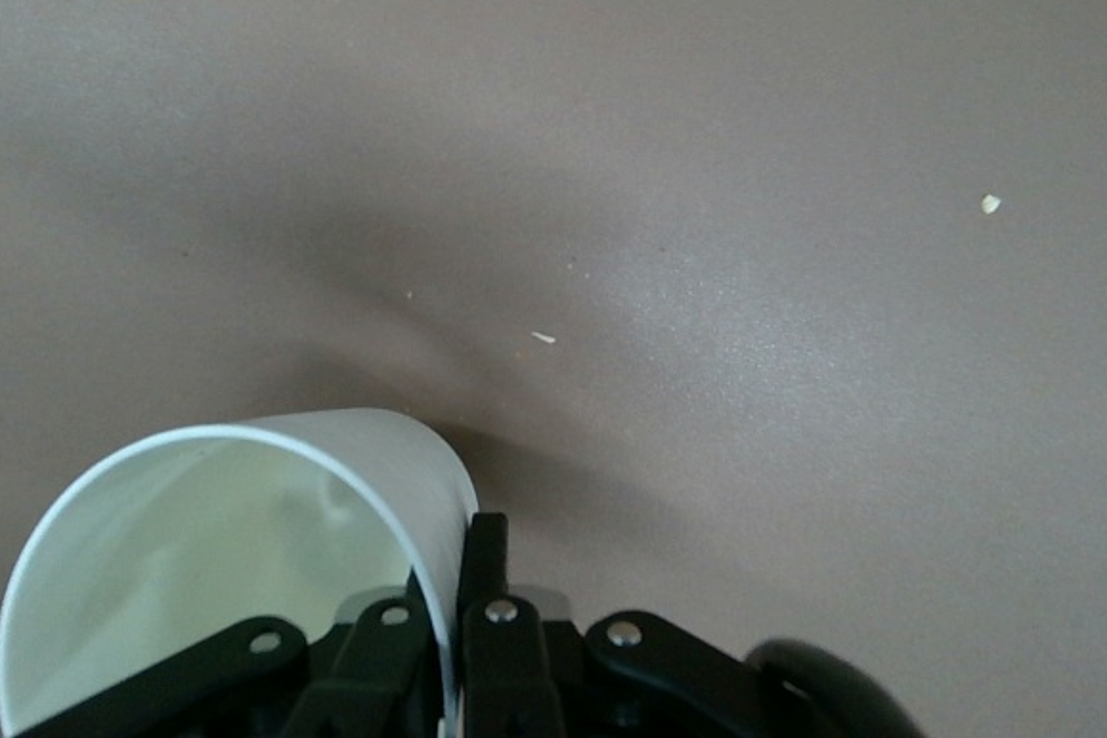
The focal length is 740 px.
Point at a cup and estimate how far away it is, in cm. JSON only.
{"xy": [199, 528], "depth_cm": 18.0}
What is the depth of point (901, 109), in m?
0.20
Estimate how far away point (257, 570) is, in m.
0.19
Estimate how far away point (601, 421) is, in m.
0.20
